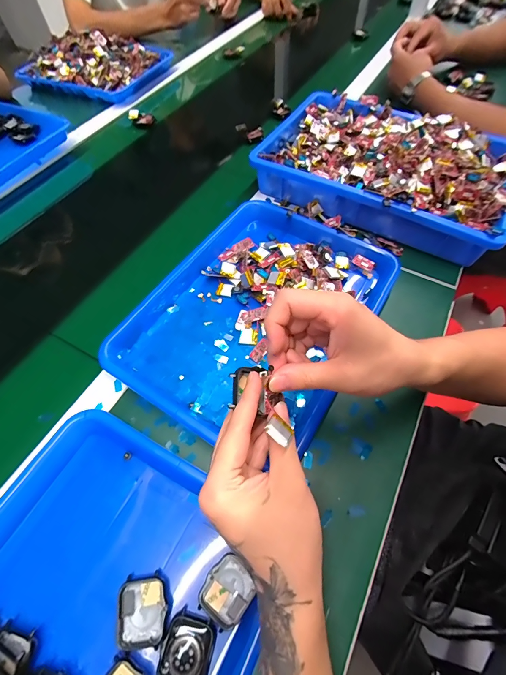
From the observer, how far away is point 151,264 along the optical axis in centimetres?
93.4

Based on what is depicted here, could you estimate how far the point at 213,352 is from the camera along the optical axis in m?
0.370

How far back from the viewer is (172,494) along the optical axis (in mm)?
299

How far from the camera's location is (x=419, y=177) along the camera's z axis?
418 millimetres

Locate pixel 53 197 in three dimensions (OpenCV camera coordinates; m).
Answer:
(-0.395, -0.277, 0.617)

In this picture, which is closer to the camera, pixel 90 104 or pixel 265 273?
pixel 265 273

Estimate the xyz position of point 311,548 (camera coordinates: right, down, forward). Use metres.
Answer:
(0.036, 0.129, 0.192)

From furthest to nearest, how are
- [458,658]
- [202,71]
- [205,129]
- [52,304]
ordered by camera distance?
[205,129], [52,304], [202,71], [458,658]

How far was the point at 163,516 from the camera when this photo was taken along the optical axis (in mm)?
291

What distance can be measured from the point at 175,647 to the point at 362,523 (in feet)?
0.596

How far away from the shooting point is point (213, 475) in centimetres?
19.3

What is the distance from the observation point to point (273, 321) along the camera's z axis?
0.737ft

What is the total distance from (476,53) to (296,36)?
157.6 centimetres

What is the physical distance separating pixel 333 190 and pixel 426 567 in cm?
48.1

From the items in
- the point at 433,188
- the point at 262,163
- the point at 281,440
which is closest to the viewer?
the point at 281,440

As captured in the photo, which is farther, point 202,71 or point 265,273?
point 202,71

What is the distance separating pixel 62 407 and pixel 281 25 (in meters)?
1.380

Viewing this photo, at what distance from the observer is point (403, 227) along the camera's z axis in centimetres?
43.3

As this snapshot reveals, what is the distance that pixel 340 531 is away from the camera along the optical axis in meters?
0.287

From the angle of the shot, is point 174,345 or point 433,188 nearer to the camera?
point 174,345

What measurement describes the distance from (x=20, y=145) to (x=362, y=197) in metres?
0.630

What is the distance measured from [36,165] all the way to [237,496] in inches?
27.52

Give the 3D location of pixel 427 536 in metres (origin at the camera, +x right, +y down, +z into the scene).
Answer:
(0.202, 0.230, 0.361)
